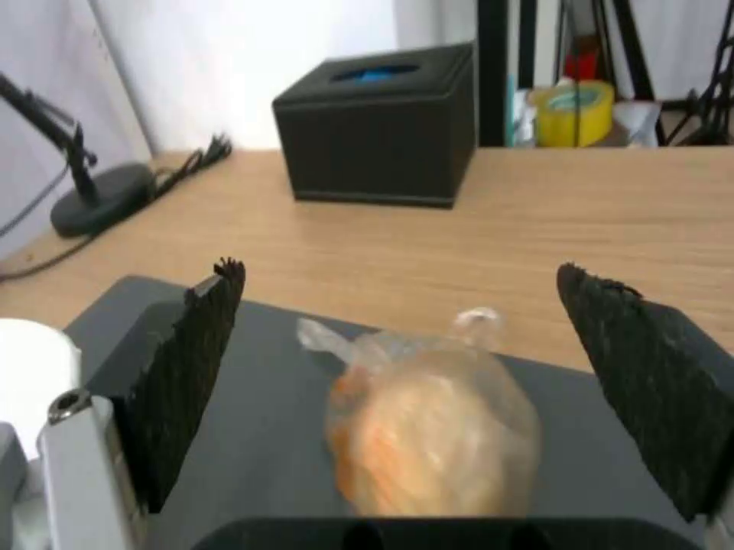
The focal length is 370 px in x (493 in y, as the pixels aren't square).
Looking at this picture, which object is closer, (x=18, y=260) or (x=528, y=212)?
(x=528, y=212)

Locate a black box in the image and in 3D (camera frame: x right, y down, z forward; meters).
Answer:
[378, 125], at (0.009, -0.115, 0.385)

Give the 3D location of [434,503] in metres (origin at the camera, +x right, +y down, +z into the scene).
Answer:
(0.027, 0.072, 0.155)

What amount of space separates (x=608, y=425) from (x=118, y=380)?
0.223 metres

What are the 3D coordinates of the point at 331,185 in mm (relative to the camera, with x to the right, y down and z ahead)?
(-45, -80, 445)

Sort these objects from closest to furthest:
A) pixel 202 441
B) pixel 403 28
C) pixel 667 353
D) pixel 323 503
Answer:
pixel 667 353
pixel 323 503
pixel 202 441
pixel 403 28

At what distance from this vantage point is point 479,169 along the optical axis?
0.419 metres

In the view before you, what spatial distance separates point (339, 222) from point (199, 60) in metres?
0.387

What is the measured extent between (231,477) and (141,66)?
2.190 ft

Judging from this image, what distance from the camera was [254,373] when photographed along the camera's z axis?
28.1cm

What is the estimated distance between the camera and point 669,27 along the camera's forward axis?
2044 mm

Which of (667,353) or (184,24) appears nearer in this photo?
(667,353)

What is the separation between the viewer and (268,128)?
0.613 meters

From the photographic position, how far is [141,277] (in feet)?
1.378

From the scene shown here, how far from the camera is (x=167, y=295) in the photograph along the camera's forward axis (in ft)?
1.248

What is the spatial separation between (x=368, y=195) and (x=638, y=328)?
0.354m

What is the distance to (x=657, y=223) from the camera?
0.297 meters

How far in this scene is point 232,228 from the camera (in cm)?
45.6
